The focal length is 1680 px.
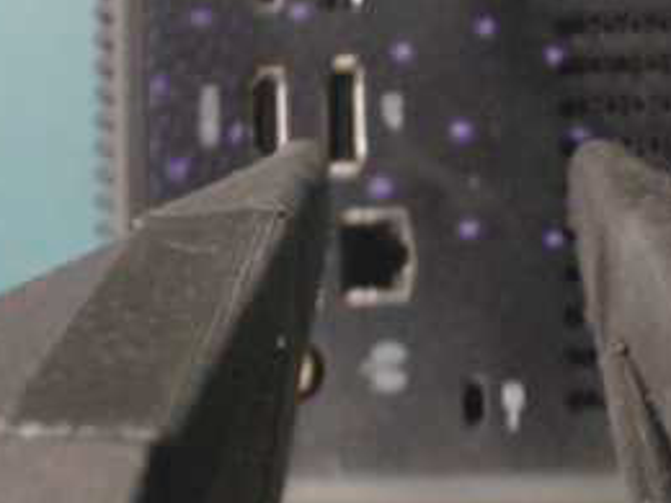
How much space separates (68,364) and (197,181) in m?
0.151

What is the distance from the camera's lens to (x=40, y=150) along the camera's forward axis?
439 mm

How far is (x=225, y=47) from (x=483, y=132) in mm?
41

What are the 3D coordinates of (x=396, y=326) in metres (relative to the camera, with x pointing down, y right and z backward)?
(0.011, 0.009, -0.249)

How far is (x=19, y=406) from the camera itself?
0.094 meters

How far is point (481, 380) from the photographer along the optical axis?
248mm

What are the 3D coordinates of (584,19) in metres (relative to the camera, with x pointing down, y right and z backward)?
(-0.035, 0.037, -0.249)

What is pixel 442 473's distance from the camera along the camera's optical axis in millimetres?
248

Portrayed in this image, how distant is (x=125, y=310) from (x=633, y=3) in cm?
15.4

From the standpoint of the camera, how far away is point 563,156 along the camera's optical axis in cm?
24.9

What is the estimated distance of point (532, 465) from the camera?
247 mm

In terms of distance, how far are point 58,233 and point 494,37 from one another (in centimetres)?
21.1

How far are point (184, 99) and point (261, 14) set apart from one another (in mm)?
17

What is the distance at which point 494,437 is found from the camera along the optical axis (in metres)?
0.248

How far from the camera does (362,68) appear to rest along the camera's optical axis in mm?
250

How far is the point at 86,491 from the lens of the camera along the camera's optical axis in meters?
0.086

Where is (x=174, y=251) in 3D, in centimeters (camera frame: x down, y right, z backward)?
(0.0, -1.2, -12.6)
